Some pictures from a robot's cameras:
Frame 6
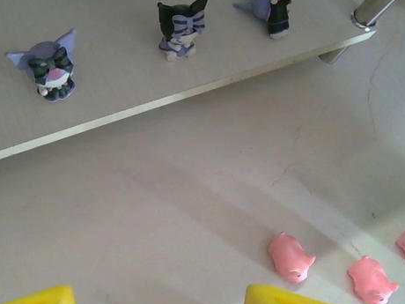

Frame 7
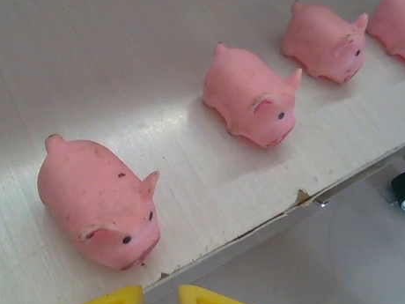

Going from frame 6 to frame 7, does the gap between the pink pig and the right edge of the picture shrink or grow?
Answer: Grow
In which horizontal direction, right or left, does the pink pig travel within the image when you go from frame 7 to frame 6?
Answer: Right
